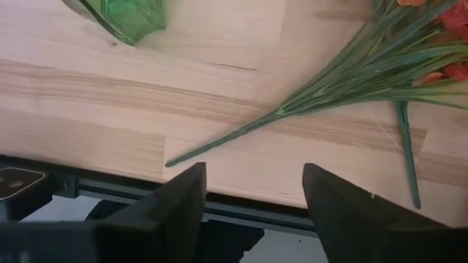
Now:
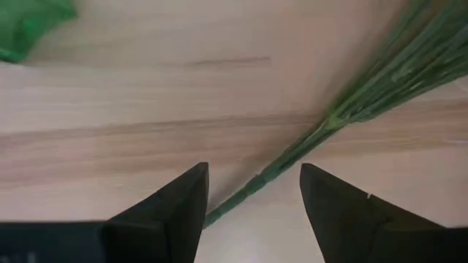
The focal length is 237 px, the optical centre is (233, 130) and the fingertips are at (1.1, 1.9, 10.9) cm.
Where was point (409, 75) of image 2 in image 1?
[324, 95]
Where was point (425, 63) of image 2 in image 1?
[332, 91]
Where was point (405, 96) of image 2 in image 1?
[322, 107]
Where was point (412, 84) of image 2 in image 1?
[325, 100]
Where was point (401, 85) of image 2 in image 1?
[320, 100]
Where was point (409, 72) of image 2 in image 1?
[323, 94]
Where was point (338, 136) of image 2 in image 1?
[284, 122]
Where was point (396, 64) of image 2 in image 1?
[317, 88]
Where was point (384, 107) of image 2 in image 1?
[309, 110]
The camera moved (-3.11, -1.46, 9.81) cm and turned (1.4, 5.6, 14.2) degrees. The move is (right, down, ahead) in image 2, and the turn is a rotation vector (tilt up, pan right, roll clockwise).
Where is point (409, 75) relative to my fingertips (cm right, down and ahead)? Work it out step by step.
Match in image 1: (324, 95)
Lens distortion: small
With the camera's turn undone = (324, 95) rotated by (-1.4, -5.6, -14.2) degrees = (288, 84)
Parallax in x = 288 - 409 = -121 px
Pixels from centre = 288 - 233 = 55 px
Depth = (focal length * move right - pixels from centre * move ahead) / parallax = (237 * (-3.11) - 55 * 9.81) / (-121) = (-737.07 - 539.55) / (-121) = -1276.62 / (-121) = 10.6 cm
Right of the camera = (x - centre x) * depth / focal length = (409 - 233) * 10.6 / 237 = 7.9 cm
Down from the camera = (y - centre y) * depth / focal length = (75 - 130) * 10.6 / 237 = -2.5 cm
From the fingertips = (right, down, depth) - fingertips = (7.9, -2.5, 10.6) - (1.1, 1.9, 10.9) = (6.8, -4.4, -0.3) cm
Between the fingers? no
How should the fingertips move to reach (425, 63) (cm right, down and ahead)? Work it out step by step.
Match in image 1: (332, 91)
Lens distortion: small
With the camera's turn undone = (332, 91) rotated by (-1.4, -5.6, -14.2) degrees = (294, 79)
Parallax in x = 294 - 425 = -131 px
Pixels from centre = 294 - 233 = 61 px
Depth = (focal length * move right - pixels from centre * move ahead) / parallax = (237 * (-3.11) - 61 * 9.81) / (-131) = (-737.07 - 598.41) / (-131) = -1335.48 / (-131) = 10.2 cm
Right of the camera = (x - centre x) * depth / focal length = (425 - 233) * 10.2 / 237 = 8.3 cm
Down from the camera = (y - centre y) * depth / focal length = (63 - 130) * 10.2 / 237 = -2.9 cm
From the fingertips = (right, down, depth) - fingertips = (8.3, -2.9, 10.2) - (1.1, 1.9, 10.9) = (7.2, -4.8, -0.7) cm
Between the fingers? no
